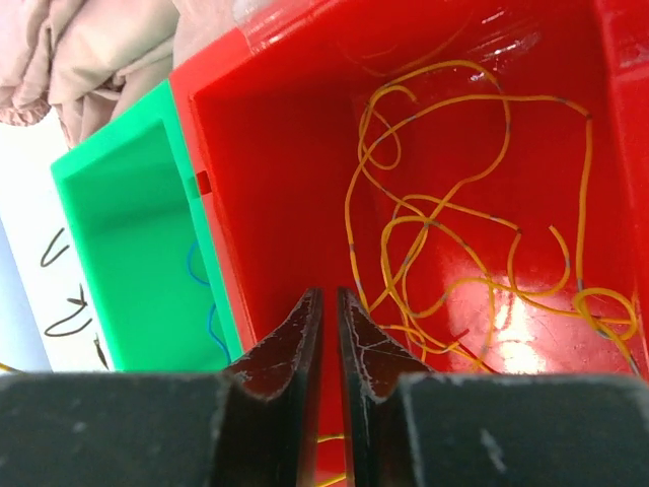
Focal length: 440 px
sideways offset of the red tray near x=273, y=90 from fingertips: 1.7 cm left
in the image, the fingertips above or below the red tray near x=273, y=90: below
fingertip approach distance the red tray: 4.1 cm
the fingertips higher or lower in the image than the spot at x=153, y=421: higher
